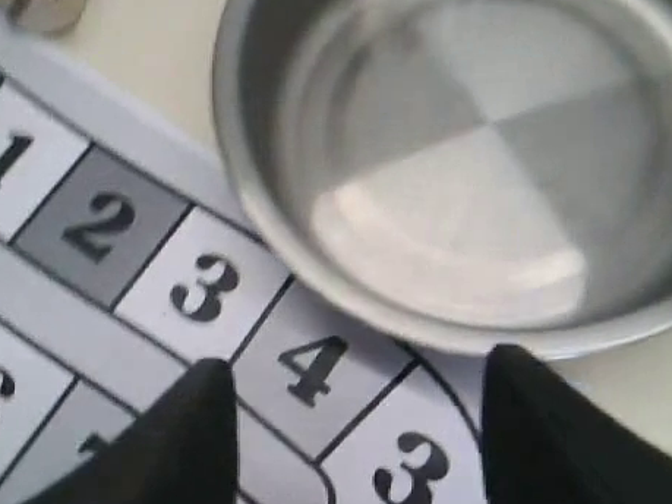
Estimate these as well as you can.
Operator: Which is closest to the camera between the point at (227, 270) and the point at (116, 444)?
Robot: the point at (116, 444)
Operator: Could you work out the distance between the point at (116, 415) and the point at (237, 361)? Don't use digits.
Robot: four centimetres
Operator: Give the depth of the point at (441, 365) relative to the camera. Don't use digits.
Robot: twenty-three centimetres
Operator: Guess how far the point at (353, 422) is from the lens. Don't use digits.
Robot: twenty-three centimetres
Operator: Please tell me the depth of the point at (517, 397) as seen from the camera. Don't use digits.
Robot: ten centimetres
